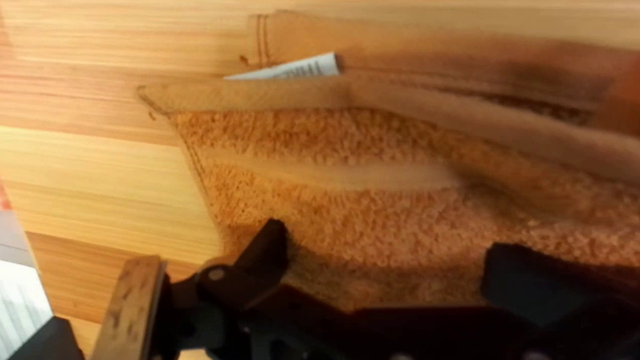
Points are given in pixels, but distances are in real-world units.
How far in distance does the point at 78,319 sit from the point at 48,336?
17 millimetres

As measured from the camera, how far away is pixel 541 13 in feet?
0.36

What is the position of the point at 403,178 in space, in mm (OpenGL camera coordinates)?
(30, 0, -134)

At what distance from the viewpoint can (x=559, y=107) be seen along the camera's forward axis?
0.378ft

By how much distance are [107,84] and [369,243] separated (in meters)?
0.12

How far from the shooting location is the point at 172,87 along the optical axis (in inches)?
5.60

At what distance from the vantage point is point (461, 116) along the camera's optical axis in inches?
4.75

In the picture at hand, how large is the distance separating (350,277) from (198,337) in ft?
0.22

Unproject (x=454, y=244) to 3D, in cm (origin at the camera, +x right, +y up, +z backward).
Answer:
(4.9, -2.4, -13.8)

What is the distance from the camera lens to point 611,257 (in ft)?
0.41

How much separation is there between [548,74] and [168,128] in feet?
0.45

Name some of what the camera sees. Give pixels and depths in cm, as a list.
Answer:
- white tag [300,67]: 12.8 cm
- wooden counter [97,181]: 17.6 cm
- orange-brown towel [351,221]: 14.4 cm

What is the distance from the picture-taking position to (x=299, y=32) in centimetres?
12.6

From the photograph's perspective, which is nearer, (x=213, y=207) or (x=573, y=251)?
(x=573, y=251)

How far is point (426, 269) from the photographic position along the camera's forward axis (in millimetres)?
145

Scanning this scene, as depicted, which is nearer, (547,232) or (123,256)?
(547,232)

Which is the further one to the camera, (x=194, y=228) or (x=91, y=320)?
(x=91, y=320)

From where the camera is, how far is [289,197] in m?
0.15
